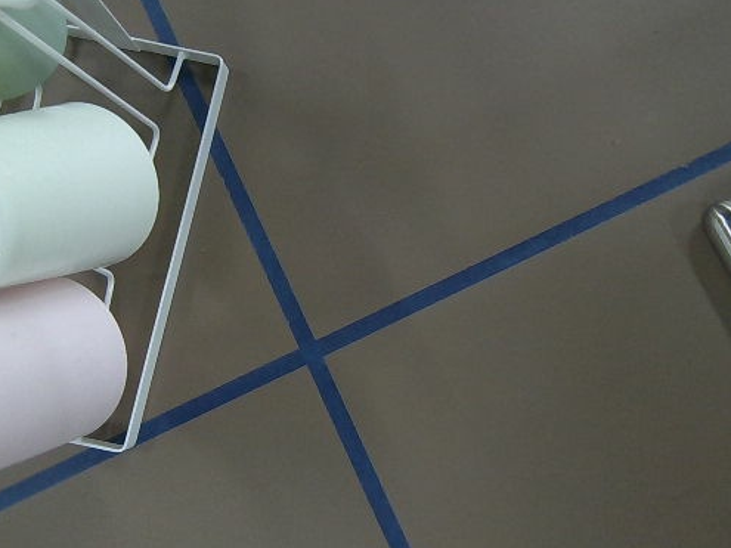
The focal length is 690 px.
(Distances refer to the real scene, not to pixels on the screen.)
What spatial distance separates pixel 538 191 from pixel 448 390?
124 mm

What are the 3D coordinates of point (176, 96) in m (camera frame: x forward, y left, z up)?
(0.404, 0.112, 0.105)

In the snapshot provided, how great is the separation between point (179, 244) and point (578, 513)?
265 mm

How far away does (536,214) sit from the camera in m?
0.388

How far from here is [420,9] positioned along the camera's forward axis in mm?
404

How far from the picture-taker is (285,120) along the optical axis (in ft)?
1.313

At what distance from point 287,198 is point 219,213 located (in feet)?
0.132

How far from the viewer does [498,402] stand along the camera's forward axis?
1.243ft

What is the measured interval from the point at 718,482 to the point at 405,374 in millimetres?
176

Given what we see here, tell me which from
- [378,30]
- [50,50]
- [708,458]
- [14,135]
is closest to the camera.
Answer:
[14,135]

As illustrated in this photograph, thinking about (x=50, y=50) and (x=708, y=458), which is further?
(x=708, y=458)

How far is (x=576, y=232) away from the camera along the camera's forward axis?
0.387m

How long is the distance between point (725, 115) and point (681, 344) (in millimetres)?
134

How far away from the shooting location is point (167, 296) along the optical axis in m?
0.391

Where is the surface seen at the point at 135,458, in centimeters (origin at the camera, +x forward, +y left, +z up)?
(38.4, 12.8, -10.2)

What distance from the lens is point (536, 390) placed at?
379mm

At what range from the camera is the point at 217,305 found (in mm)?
391

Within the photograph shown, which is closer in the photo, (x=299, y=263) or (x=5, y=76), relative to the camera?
(x=5, y=76)

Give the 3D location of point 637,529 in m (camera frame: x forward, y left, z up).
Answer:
(0.369, -0.145, -0.136)

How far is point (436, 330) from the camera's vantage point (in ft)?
1.261

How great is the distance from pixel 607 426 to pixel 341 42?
265mm

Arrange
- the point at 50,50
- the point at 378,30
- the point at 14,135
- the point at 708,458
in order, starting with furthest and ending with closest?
the point at 378,30 → the point at 708,458 → the point at 50,50 → the point at 14,135

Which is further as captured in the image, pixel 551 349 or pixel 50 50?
pixel 551 349
